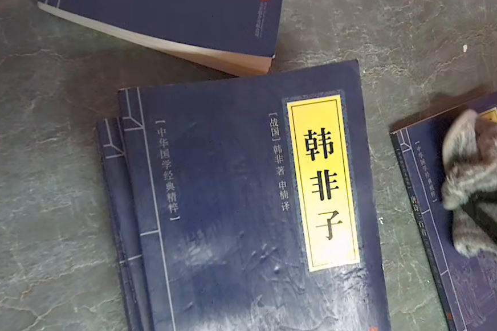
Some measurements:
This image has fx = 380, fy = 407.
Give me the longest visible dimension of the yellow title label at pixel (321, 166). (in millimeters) I'd guess 89 mm.
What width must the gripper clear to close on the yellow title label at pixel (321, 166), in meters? Looks like 0.030 m.
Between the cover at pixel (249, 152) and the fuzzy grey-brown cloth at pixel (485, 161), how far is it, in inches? I get 7.8 in.
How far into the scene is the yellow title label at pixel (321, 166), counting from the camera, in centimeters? Estimated at 21.4 cm.
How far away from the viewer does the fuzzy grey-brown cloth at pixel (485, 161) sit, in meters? Maybe 0.302 m.
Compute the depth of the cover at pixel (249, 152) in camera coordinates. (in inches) The camera is 8.2 in from the cover at pixel (249, 152).
